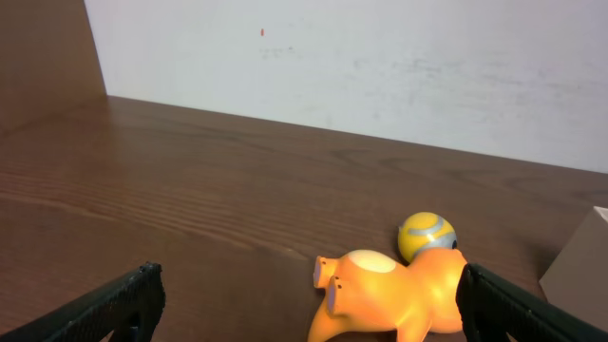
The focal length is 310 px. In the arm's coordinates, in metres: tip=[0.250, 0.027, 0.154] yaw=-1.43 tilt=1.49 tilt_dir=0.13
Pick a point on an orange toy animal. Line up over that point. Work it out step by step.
Orange toy animal: at (385, 295)
Spot straight below the gripper: below the picture
Gap right in the picture: about 0.068 m
Gap up in the picture: about 0.079 m
Picture right, in the arm's axes = (cos(yaw), sin(yaw)) = (cos(-1.43), sin(-1.43)) = (0.140, -0.990)
Picture up, in the arm's axes = (-sin(yaw), cos(yaw)) = (0.990, 0.140)
Move = gap right * picture right + gap up * picture up = 0.068 * (0.140, -0.990) + 0.079 * (0.990, 0.140) = (0.088, -0.056) m
New position = tip + move = (0.250, 0.027) + (0.088, -0.056) = (0.338, -0.029) m
Length of the move = sqrt(0.088^2 + (-0.056)^2) = 0.104 m
Lined up to begin with (within 0.02 m)? 0.104 >= 0.02, so no
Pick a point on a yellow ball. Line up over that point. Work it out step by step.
Yellow ball: at (427, 232)
Spot straight below the gripper: below the picture
Gap right in the picture: about 0.131 m
Gap up in the picture: about 0.163 m
Picture right, in the arm's axes = (cos(yaw), sin(yaw)) = (cos(-1.43), sin(-1.43)) = (0.140, -0.990)
Picture up, in the arm's axes = (-sin(yaw), cos(yaw)) = (0.990, 0.140)
Move = gap right * picture right + gap up * picture up = 0.131 * (0.140, -0.990) + 0.163 * (0.990, 0.140) = (0.180, -0.107) m
New position = tip + move = (0.250, 0.027) + (0.180, -0.107) = (0.430, -0.080) m
Length of the move = sqrt(0.180^2 + (-0.107)^2) = 0.209 m
Lined up to begin with (within 0.02 m)? 0.209 >= 0.02, so no
